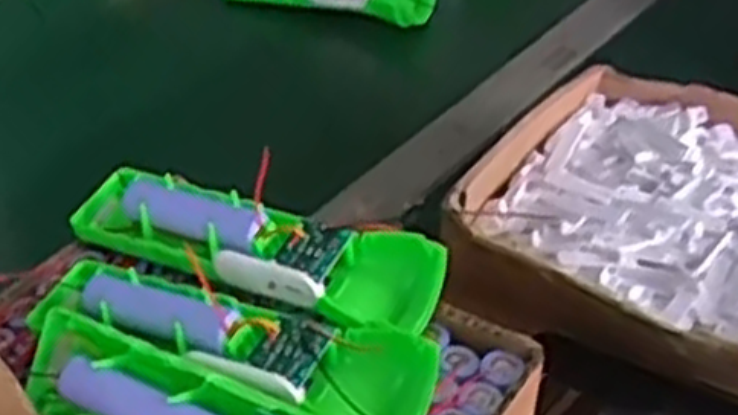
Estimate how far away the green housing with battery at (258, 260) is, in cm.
46.7
